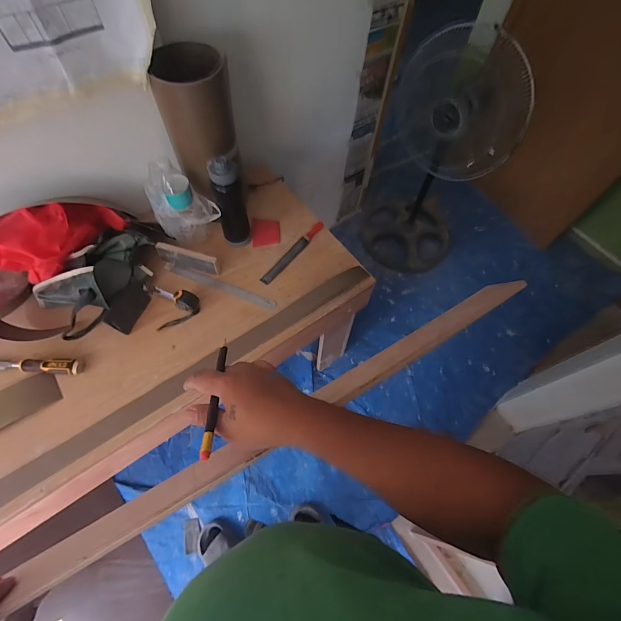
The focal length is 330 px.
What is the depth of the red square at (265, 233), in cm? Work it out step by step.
Edges: (251, 233), (280, 233)
Actual span parallel to the image plane: about 8.8 cm
Span in pixels = 280 - 251 = 29 px
Distance = focal length * actual span / span in pixels = 330 * 8.8 / 29 = 100.1 cm
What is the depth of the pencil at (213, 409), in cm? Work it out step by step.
Edges: (225, 345), (204, 460)
Actual span parallel to the image plane: about 13.0 cm
Span in pixels = sqrt((225 - 204)^2 + (460 - 345)^2) = 117 px
Distance = focal length * actual span / span in pixels = 330 * 13.0 / 117 = 36.7 cm
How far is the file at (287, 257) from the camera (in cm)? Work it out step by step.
Edges: (322, 222), (263, 283)
Actual span parallel to the image plane: about 25.2 cm
Span in pixels = sqrt((322 - 263)^2 + (283 - 222)^2) = 85 px
Distance = focal length * actual span / span in pixels = 330 * 25.2 / 85 = 97.8 cm
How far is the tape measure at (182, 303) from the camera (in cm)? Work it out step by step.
Edges: (157, 330), (197, 296)
Actual span parallel to the image plane: about 13.6 cm
Span in pixels = sqrt((197 - 157)^2 + (330 - 296)^2) = 52 px
Distance = focal length * actual span / span in pixels = 330 * 13.6 / 52 = 86.3 cm
